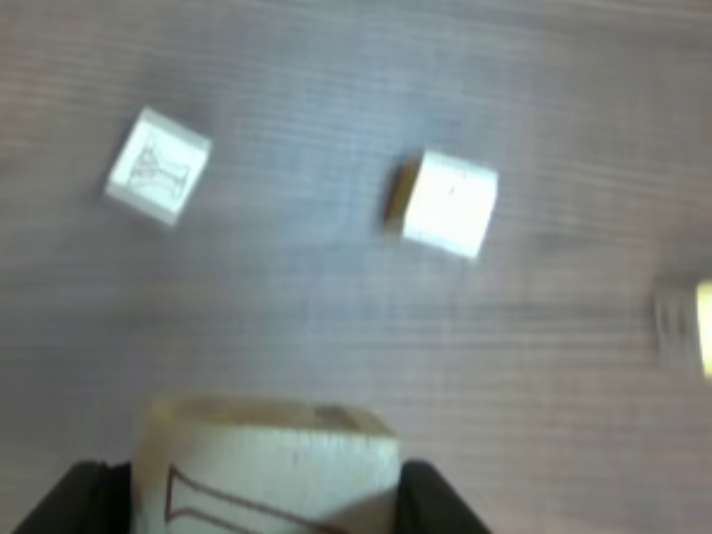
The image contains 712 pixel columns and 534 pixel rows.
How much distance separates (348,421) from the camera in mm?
91

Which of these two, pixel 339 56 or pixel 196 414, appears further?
pixel 339 56

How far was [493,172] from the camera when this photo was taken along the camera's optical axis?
0.34 metres

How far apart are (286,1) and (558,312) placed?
17.5 centimetres

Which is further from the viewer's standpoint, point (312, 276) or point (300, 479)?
point (312, 276)

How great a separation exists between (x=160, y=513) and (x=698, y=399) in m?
0.33

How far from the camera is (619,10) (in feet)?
1.14

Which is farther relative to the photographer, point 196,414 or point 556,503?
point 556,503

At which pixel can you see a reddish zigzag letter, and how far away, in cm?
(266,532), 8.5 cm

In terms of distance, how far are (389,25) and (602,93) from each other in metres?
0.10

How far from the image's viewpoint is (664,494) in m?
0.37

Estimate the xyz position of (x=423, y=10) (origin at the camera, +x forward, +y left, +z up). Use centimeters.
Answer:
(33.2, -2.7, 10.8)

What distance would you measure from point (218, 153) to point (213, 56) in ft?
0.13

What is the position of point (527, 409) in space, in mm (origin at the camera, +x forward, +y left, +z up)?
(352, -71, -60)

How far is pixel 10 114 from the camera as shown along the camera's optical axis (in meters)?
0.30

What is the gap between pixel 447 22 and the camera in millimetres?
335

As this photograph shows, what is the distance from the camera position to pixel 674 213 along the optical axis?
1.179ft

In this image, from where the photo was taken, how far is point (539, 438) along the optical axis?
0.35 metres
